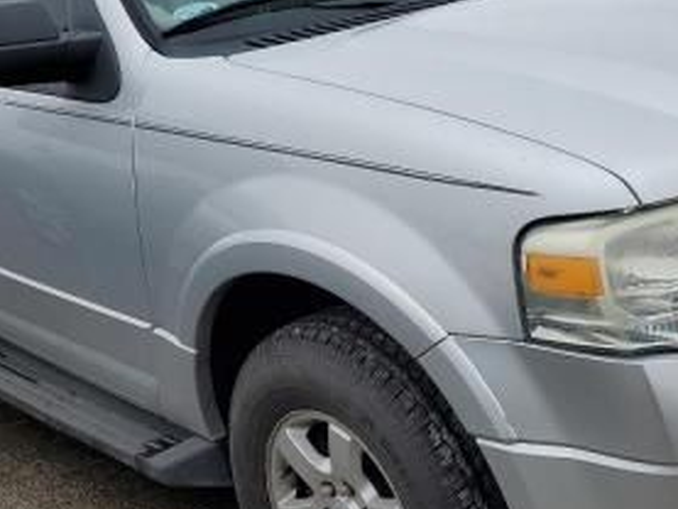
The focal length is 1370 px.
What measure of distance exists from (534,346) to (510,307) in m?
0.08

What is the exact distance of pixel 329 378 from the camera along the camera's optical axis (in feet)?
8.62

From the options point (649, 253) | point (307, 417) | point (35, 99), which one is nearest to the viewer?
point (649, 253)

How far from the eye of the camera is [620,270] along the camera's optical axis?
2.16m

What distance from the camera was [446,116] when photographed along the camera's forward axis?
2415mm

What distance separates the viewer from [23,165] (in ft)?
11.4

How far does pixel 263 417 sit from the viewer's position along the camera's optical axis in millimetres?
2856

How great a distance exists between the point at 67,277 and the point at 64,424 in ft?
1.33

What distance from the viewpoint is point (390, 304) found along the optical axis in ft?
7.95

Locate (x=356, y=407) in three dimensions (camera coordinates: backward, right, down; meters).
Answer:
(-2.57, 0.03, 0.29)

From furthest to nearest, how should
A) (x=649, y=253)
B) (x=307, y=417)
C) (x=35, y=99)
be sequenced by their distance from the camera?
(x=35, y=99) > (x=307, y=417) > (x=649, y=253)

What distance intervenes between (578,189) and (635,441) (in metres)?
0.41

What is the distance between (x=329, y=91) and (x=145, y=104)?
0.54m

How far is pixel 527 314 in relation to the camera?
224 centimetres

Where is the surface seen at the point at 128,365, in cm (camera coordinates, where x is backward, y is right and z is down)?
(-333, -51, 27)

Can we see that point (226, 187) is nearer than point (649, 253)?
No

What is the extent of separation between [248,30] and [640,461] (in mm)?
1385

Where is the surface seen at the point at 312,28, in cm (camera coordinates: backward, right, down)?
(-300, -6, -49)

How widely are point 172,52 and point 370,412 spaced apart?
96 cm

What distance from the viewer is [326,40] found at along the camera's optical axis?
2890 millimetres

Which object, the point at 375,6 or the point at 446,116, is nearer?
the point at 446,116

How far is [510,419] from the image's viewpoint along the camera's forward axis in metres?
2.30
